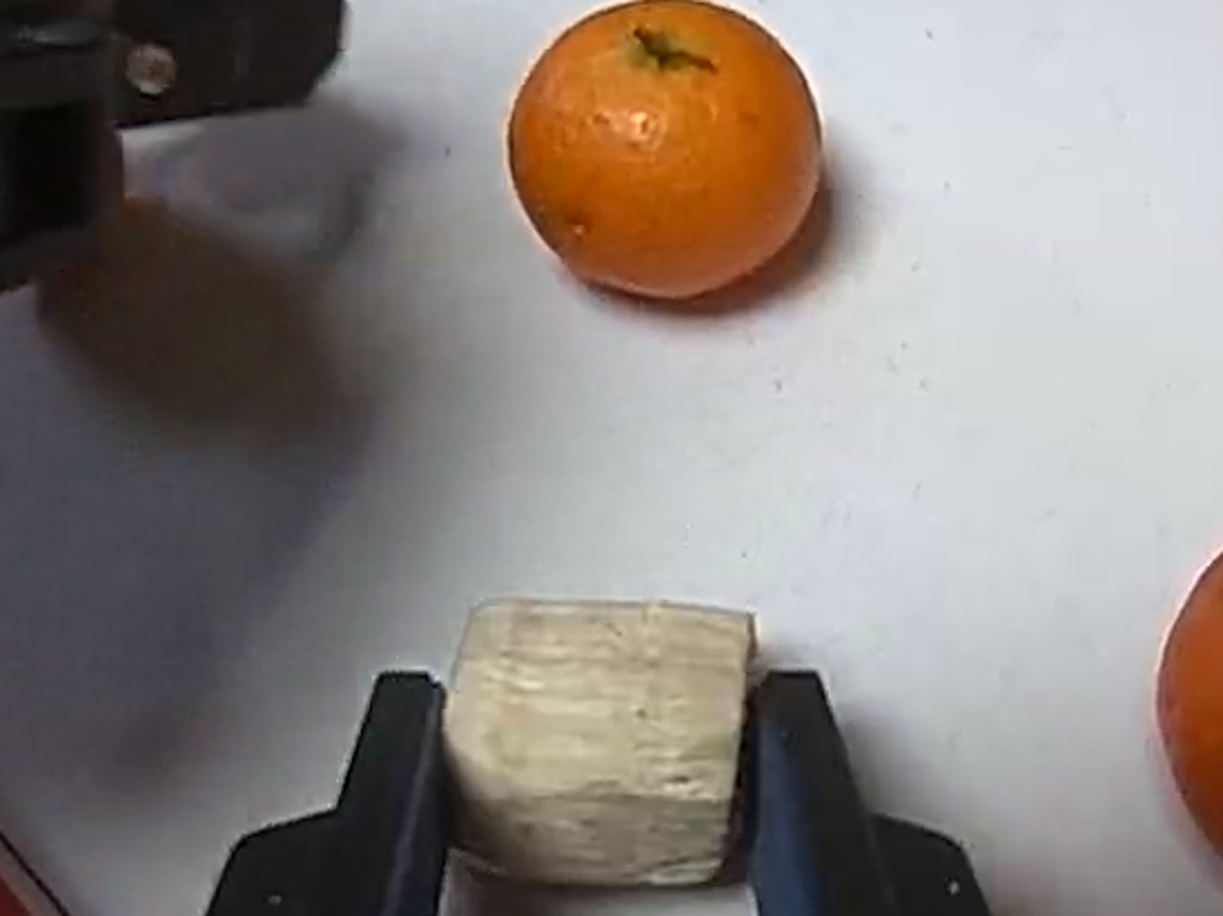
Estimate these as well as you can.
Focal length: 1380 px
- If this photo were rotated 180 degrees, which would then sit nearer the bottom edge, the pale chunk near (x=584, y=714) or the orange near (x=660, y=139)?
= the orange
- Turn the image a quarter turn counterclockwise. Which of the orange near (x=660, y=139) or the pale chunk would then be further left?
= the orange
